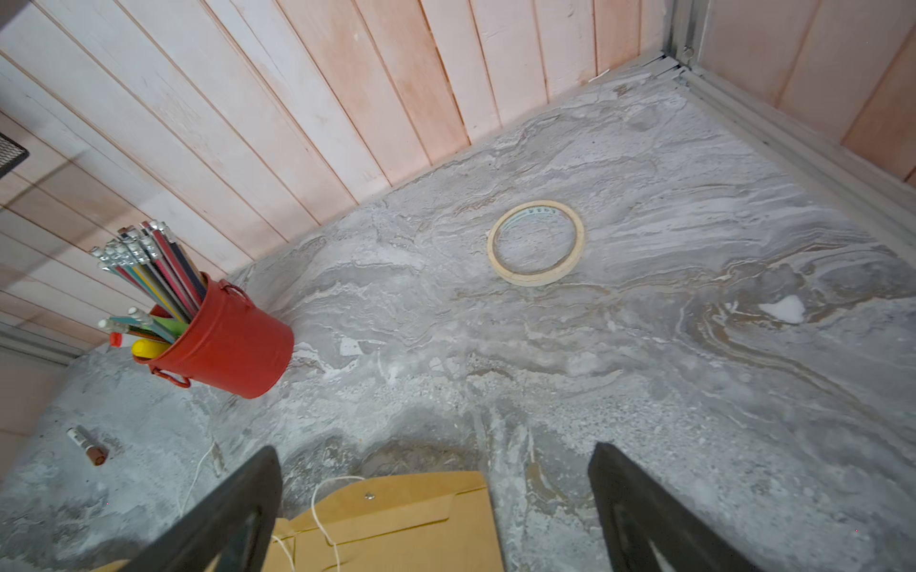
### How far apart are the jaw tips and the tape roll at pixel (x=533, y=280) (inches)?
9.1 inches.

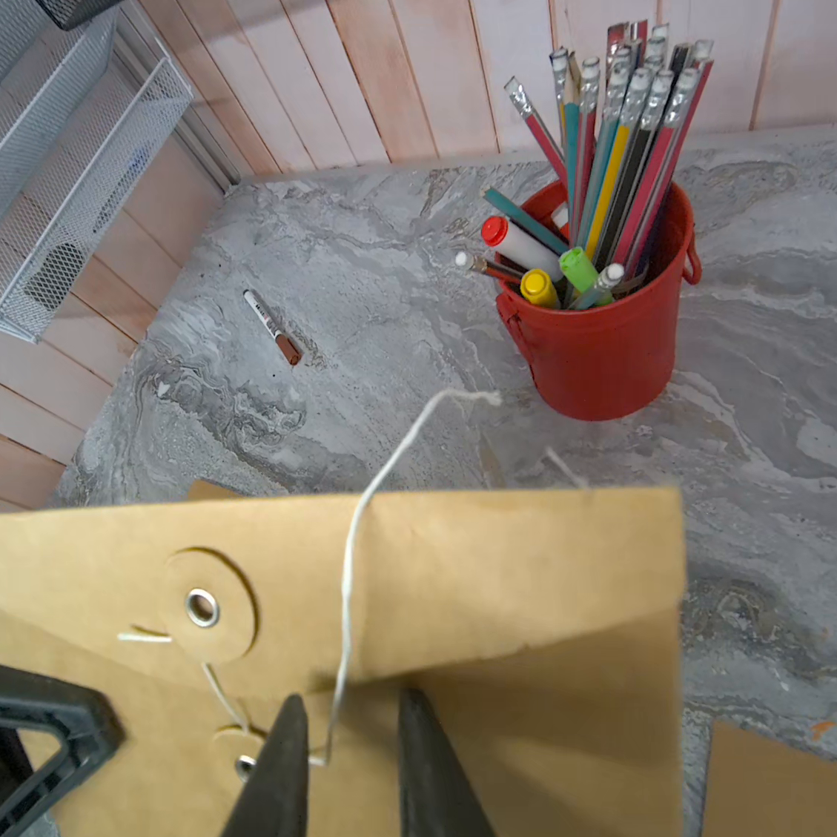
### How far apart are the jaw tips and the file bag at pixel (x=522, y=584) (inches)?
1.7 inches.

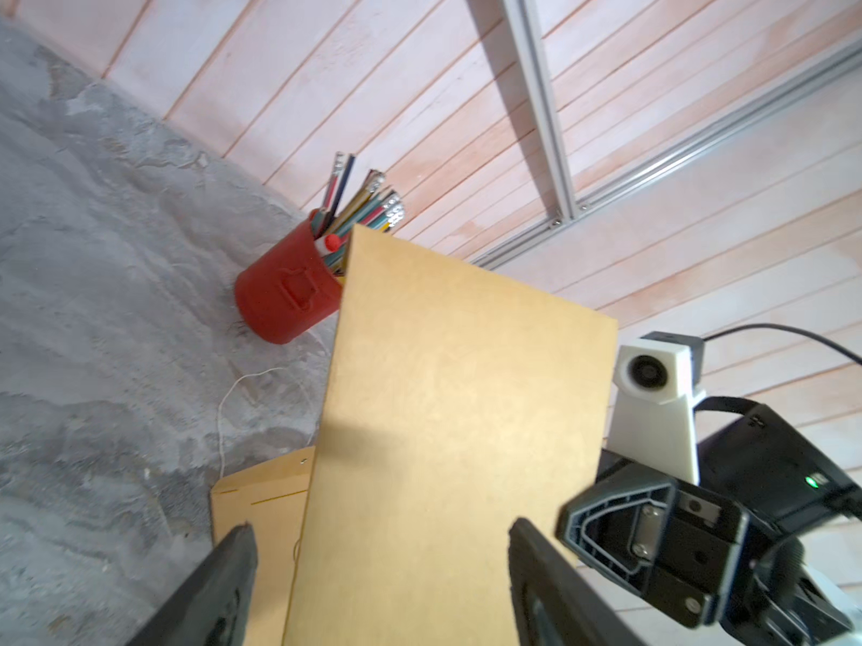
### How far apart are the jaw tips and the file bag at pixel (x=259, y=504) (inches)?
9.8 inches.

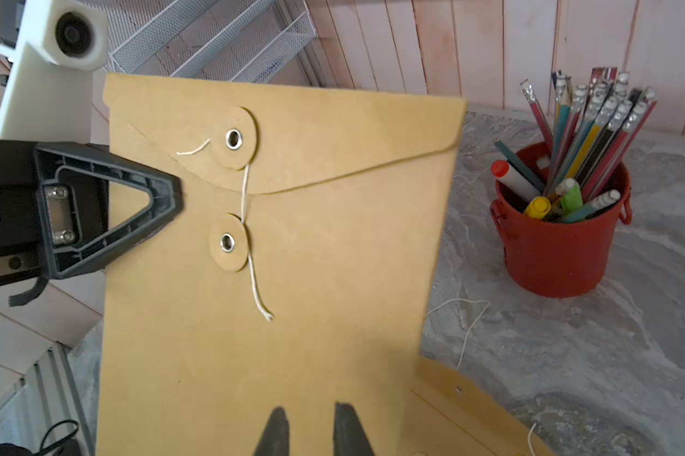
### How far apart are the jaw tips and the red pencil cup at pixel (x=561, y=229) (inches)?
11.5 inches.

